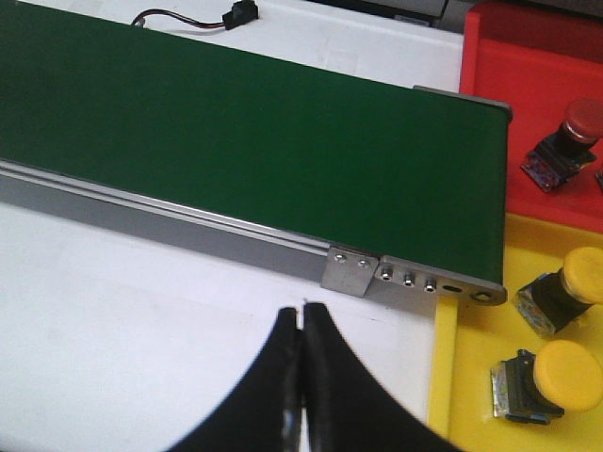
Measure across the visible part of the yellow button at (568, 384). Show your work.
Real span ≈ 3.6 cm
Edge pixels: (568, 341), (568, 410)
Span in pixels = 410 − 341 = 69 px
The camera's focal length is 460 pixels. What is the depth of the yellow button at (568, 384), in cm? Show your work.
Depth = focal length × real span ÷ span in pixels = 460 × 3.6 ÷ 69 = 24.0 cm
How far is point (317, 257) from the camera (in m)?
0.37
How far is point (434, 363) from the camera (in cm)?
30.3
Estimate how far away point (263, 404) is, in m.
0.07
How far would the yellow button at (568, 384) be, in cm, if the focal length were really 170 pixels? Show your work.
Depth = focal length × real span ÷ span in pixels = 170 × 3.6 ÷ 69 = 8.9 cm
